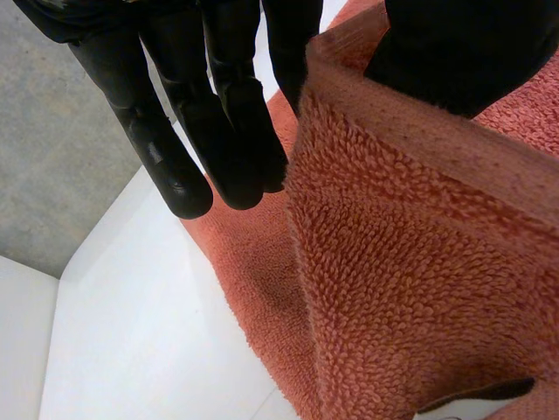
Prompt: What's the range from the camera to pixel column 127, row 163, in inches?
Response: 23.8 in.

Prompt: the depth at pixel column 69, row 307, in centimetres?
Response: 45.9 cm.

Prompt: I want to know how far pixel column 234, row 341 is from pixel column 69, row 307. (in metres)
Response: 0.375 m.

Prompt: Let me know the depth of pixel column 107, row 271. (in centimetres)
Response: 41.8 cm.

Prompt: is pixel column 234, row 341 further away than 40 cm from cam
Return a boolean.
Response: False

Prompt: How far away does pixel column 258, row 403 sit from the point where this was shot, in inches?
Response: 6.4 in.

